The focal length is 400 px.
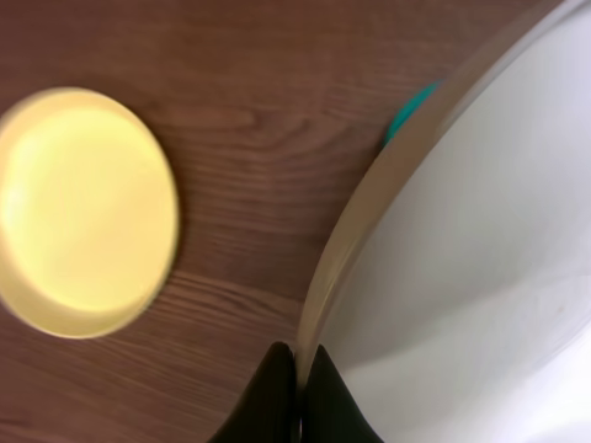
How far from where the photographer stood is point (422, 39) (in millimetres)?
249

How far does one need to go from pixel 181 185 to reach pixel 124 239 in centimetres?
6.4

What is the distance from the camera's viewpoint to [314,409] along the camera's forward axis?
0.07 meters

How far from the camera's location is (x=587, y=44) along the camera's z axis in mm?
87

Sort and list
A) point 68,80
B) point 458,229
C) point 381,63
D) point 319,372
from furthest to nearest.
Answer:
point 68,80, point 381,63, point 458,229, point 319,372

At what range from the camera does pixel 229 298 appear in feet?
0.94

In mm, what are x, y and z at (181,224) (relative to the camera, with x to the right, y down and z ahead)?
(-84, 2, 296)

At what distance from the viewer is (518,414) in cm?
13.3

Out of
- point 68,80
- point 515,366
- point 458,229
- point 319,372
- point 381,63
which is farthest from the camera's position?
point 68,80

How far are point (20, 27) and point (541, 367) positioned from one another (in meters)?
0.43

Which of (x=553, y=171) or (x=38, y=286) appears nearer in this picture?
(x=553, y=171)

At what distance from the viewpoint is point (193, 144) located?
29.2cm

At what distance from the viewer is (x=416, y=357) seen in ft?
0.36

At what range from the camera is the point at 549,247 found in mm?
113

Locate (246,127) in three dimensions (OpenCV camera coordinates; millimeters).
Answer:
(-34, -66, 281)

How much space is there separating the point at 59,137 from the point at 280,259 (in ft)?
0.68

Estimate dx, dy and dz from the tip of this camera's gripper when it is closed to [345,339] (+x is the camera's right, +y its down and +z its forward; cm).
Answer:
(1.3, -0.5, 0.5)

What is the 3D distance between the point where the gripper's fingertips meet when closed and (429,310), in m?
0.04

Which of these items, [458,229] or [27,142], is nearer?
[458,229]

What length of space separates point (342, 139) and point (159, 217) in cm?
14.7

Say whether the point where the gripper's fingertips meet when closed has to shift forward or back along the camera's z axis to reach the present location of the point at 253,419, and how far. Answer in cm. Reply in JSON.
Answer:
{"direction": "back", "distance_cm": 3.5}

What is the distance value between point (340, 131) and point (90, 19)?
0.22 m

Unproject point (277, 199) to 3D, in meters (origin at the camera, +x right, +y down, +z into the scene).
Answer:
(-0.012, -0.015, 0.277)

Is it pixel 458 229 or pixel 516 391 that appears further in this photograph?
pixel 516 391

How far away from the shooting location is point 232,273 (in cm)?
28.6

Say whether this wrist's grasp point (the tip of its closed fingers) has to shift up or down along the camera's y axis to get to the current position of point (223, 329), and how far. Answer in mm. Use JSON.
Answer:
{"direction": "down", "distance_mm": 44}

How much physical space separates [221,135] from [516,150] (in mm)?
222
